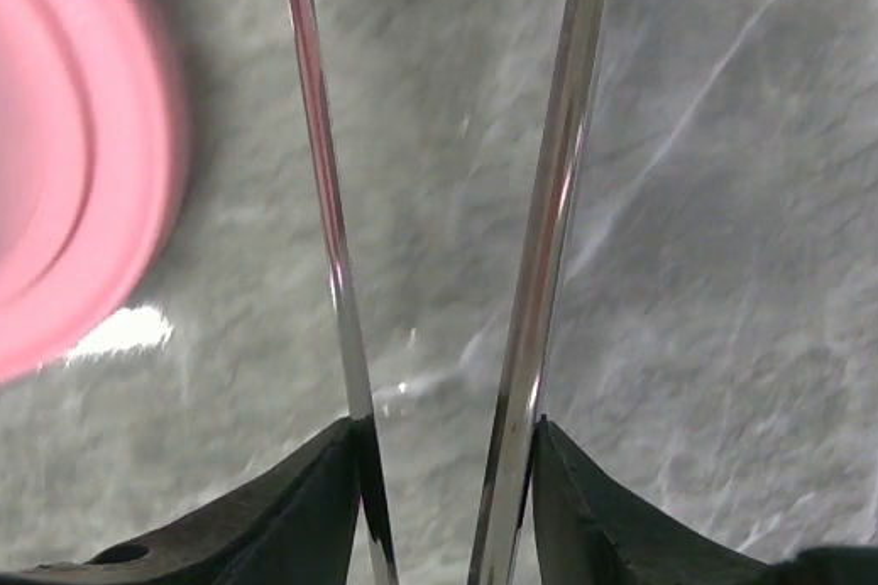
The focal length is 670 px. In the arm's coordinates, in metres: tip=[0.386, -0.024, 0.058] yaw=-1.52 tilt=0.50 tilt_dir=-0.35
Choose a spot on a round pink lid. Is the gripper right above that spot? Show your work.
Round pink lid: at (51, 142)
Where the gripper would land: (416, 349)
Offset right in the image ≈ -0.075 m
Offset up in the image ≈ 0.063 m
Image right, in the arm's axes = (cos(yaw), sin(yaw)) = (cos(-1.52), sin(-1.52)) = (0.051, -0.999)
Image up, in the arm's axes = (-sin(yaw), cos(yaw)) = (0.999, 0.051)
Move = offset right × image right + offset up × image up = -0.075 × (0.051, -0.999) + 0.063 × (0.999, 0.051) = (0.059, 0.078) m
Target = tip + move = (0.386, -0.024) + (0.059, 0.078) = (0.445, 0.054) m
Distance to move = √(0.059² + 0.078²) = 0.098 m
Lined up (within 0.02 m)? 0.098 ≥ 0.02, so no
